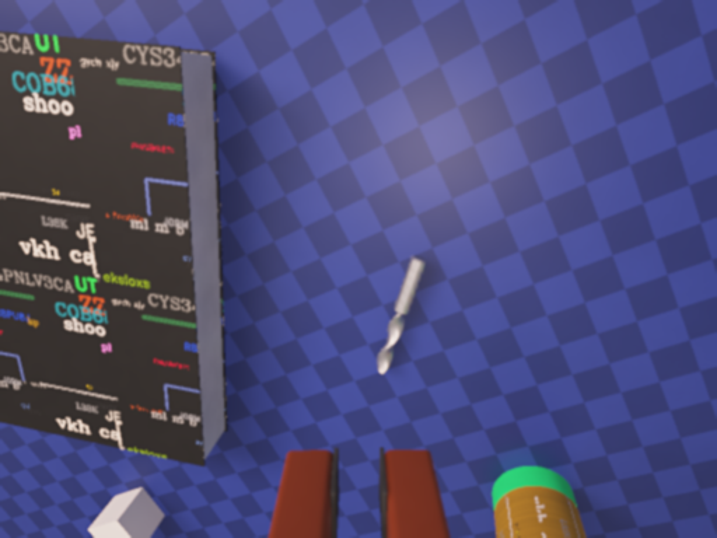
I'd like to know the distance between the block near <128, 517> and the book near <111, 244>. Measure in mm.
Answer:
I'd say 217 mm.
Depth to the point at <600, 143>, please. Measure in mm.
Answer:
Approximately 209 mm.
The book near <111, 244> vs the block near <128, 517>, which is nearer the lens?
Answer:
That would be the book.
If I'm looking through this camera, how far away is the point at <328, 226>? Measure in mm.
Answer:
Estimated at 247 mm.
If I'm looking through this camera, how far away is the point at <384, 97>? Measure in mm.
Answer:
It's 218 mm away.
